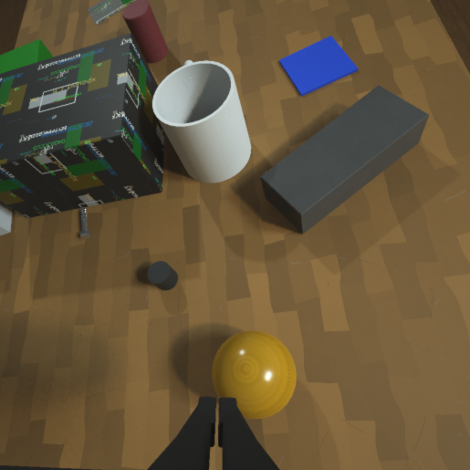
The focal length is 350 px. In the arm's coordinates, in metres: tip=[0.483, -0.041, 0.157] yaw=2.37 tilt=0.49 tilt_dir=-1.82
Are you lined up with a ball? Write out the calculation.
Ball: pixel (255, 373)
Spot straight below the gripper: (254, 407)
Gap right in the picture: about 0.002 m
Gap up in the picture: about 0.020 m
Picture right, in the arm's axes = (cos(yaw), sin(yaw)) = (cos(2.37), sin(2.37)) = (-0.717, 0.697)
Picture up, in the arm's axes = (-sin(yaw), cos(yaw)) = (-0.697, -0.717)
Move = gap right * picture right + gap up * picture up = 0.002 * (-0.717, 0.697) + 0.020 * (-0.697, -0.717) = (-0.015, -0.013) m
New position = tip + move = (0.483, -0.041) + (-0.015, -0.013) = (0.468, -0.054) m
Length of the move = sqrt((-0.015)^2 + (-0.013)^2) = 0.01985 m
Lined up (within 0.02 m)? 0.01985 < 0.02, so yes
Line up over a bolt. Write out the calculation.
Bolt: pixel (84, 225)
Spot straight below the gripper: (254, 407)
Gap right in the picture: about -0.190 m
Gap up in the picture: about 0.174 m
Picture right, in the arm's axes = (cos(yaw), sin(yaw)) = (cos(2.37), sin(2.37)) = (-0.717, 0.697)
Picture up, in the arm's axes = (-sin(yaw), cos(yaw)) = (-0.697, -0.717)
Move = gap right * picture right + gap up * picture up = -0.190 * (-0.717, 0.697) + 0.174 * (-0.697, -0.717) = (0.015, -0.257) m
New position = tip + move = (0.483, -0.041) + (0.015, -0.257) = (0.498, -0.298) m
Length of the move = sqrt(0.015^2 + (-0.257)^2) = 0.257 m
Lined up before moving (within 0.02 m)? 0.257 >= 0.02, so no
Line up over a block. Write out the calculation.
Block: pixel (343, 157)
Spot straight below the gripper: (254, 407)
Gap right in the picture: about 0.075 m
Gap up in the picture: about 0.194 m
Picture right, in the arm's axes = (cos(yaw), sin(yaw)) = (cos(2.37), sin(2.37)) = (-0.717, 0.697)
Picture up, in the arm's axes = (-sin(yaw), cos(yaw)) = (-0.697, -0.717)
Move = gap right * picture right + gap up * picture up = 0.075 * (-0.717, 0.697) + 0.194 * (-0.697, -0.717) = (-0.189, -0.087) m
New position = tip + move = (0.483, -0.041) + (-0.189, -0.087) = (0.294, -0.128) m
Length of the move = sqrt((-0.189)^2 + (-0.087)^2) = 0.208 m
Lined up before moving (within 0.02 m)? 0.208 >= 0.02, so no
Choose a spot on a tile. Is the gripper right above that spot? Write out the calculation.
Tile: pixel (318, 66)
Spot straight below the gripper: (254, 407)
Gap right in the picture: about 0.066 m
Gap up in the picture: about 0.346 m
Picture right, in the arm's axes = (cos(yaw), sin(yaw)) = (cos(2.37), sin(2.37)) = (-0.717, 0.697)
Picture up, in the arm's axes = (-sin(yaw), cos(yaw)) = (-0.697, -0.717)
Move = gap right * picture right + gap up * picture up = 0.066 * (-0.717, 0.697) + 0.346 * (-0.697, -0.717) = (-0.288, -0.202) m
New position = tip + move = (0.483, -0.041) + (-0.288, -0.202) = (0.195, -0.243) m
Length of the move = sqrt((-0.288)^2 + (-0.202)^2) = 0.352 m
Lined up (within 0.02 m)? 0.352 >= 0.02, so no
